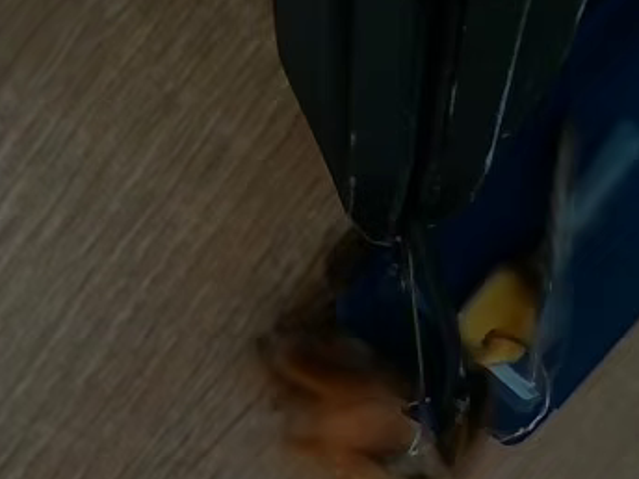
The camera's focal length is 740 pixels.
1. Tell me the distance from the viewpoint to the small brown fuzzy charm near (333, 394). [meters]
0.131 m from the camera.
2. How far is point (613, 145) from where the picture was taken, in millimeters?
Somewhere near 137 mm.
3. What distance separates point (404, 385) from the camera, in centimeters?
Approximately 13.6 cm.
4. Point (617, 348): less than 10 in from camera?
Yes
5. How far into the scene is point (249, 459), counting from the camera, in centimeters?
Looks like 13.3 cm.
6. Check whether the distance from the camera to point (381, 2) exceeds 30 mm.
Yes
